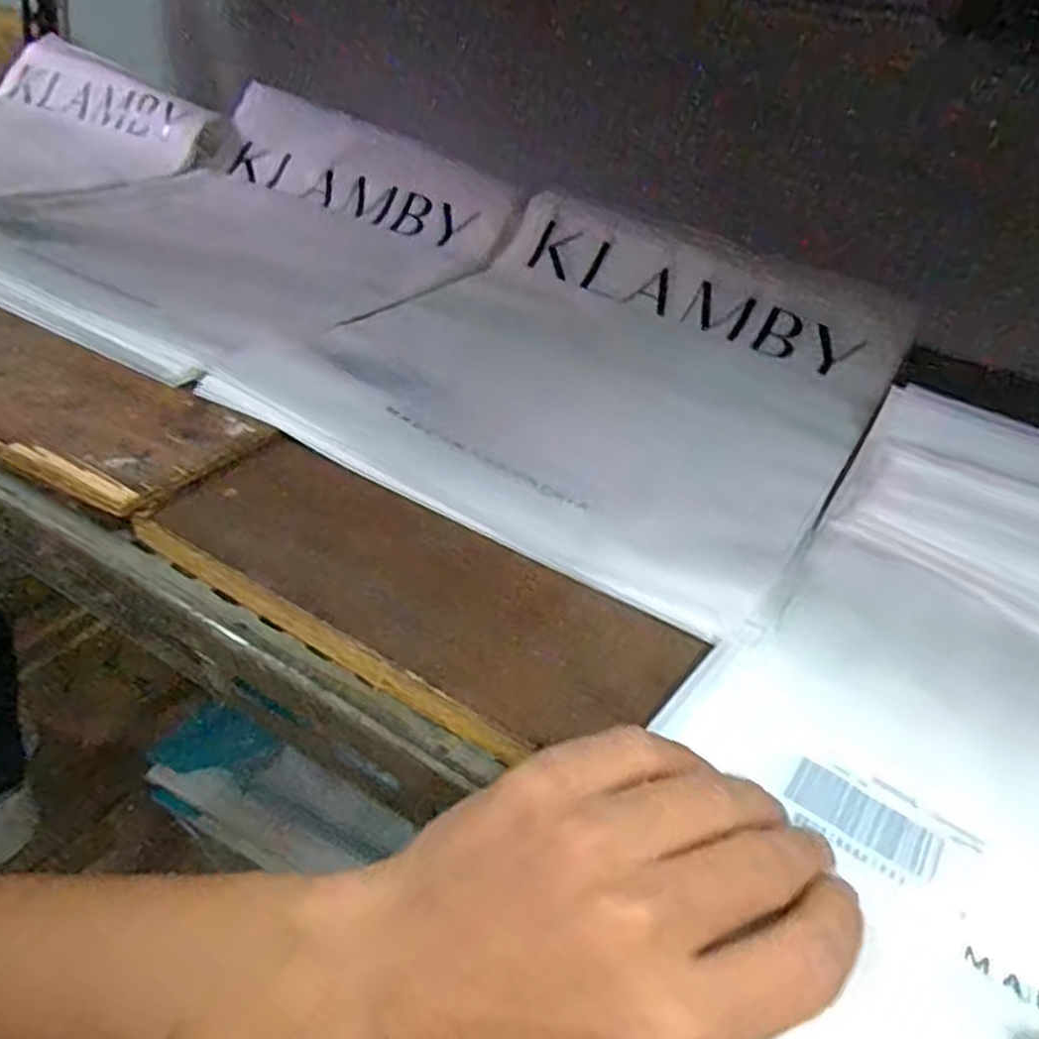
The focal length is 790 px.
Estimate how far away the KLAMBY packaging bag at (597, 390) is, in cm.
48.8
